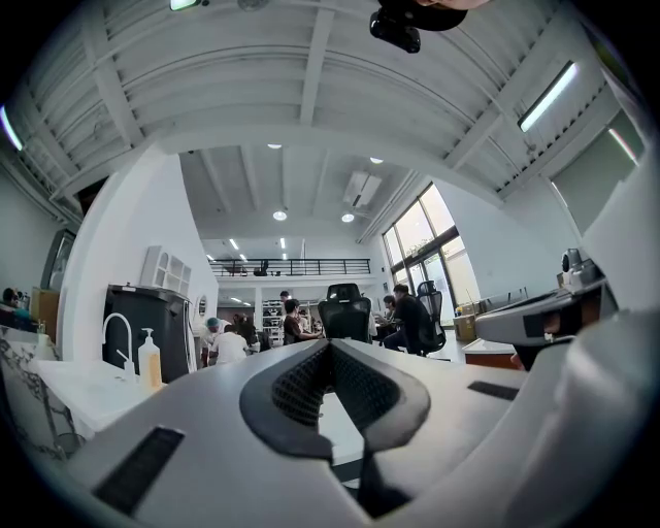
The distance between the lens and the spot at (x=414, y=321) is 1.68 m.
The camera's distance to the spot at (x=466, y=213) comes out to 2.90 m.
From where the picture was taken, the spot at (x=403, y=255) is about 5.65 m away.
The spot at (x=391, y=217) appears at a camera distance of 5.92 m.
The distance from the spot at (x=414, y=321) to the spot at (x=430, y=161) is 1.89 m.
